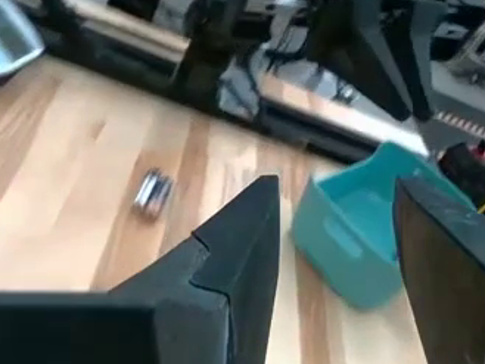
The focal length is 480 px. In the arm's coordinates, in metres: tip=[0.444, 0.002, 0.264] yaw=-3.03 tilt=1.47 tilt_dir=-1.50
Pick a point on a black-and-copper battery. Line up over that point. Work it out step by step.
Black-and-copper battery: pixel (154, 195)
Going straight down, the gripper lands: below the picture
Gap right in the picture: about -0.038 m
Gap up in the picture: about 0.268 m
Picture right, in the arm's axes = (cos(yaw), sin(yaw)) = (cos(-3.03), sin(-3.03)) = (-0.994, -0.111)
Picture up, in the arm's axes = (-sin(yaw), cos(yaw)) = (0.111, -0.994)
Move = gap right * picture right + gap up * picture up = -0.038 * (-0.994, -0.111) + 0.268 * (0.111, -0.994) = (0.068, -0.262) m
New position = tip + move = (0.444, 0.002) + (0.068, -0.262) = (0.512, -0.260) m
Length of the move = sqrt(0.068^2 + (-0.262)^2) = 0.271 m
Lined up before the move (within 0.02 m)? 0.271 >= 0.02, so no
